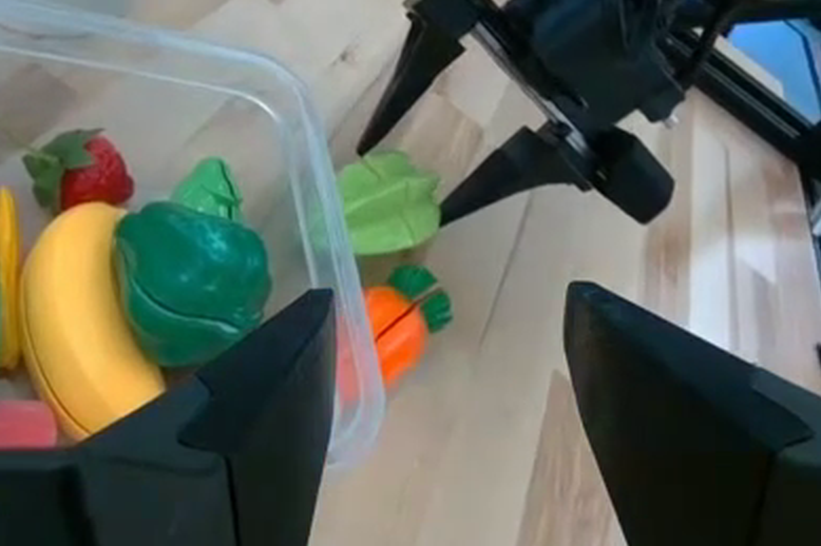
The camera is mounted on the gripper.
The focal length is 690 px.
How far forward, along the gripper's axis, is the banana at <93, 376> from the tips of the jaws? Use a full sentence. To be level with the banana at <93, 376>, the gripper must still advance 7.9cm.
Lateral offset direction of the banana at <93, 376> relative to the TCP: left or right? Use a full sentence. Horizontally, the banana at <93, 376> is offset from the gripper to the left.
